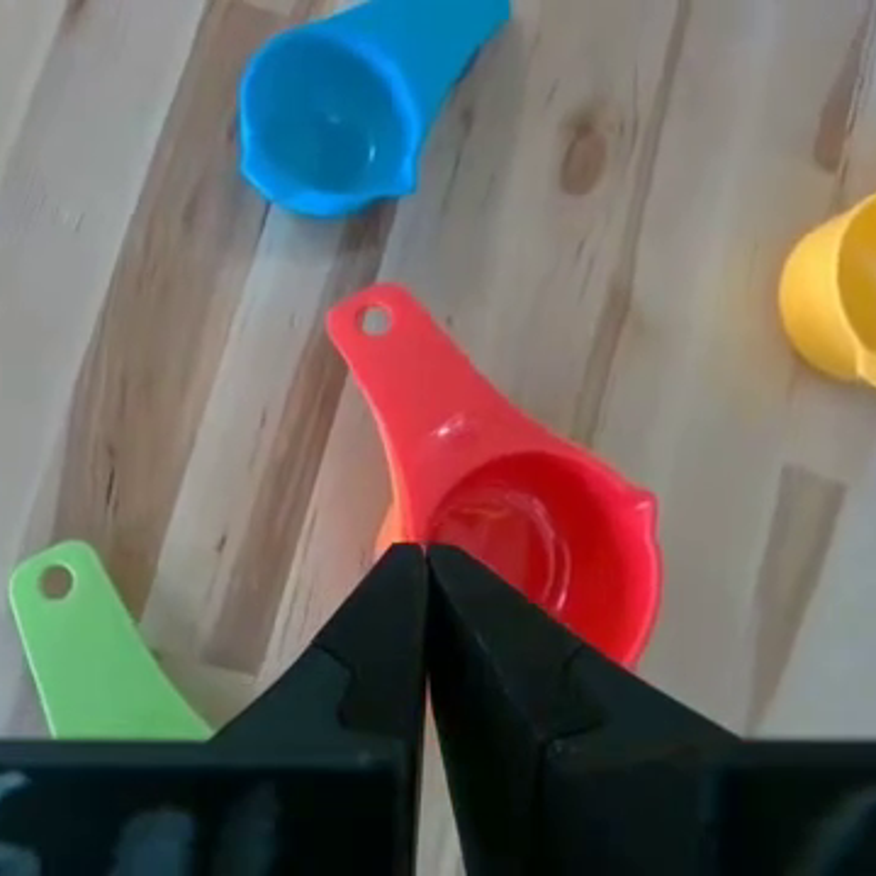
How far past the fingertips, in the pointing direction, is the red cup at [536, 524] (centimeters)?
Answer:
15.1 cm
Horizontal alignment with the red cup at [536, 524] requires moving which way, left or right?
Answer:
right
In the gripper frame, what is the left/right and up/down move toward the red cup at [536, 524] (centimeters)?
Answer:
right: 5.1 cm, then down: 6.4 cm
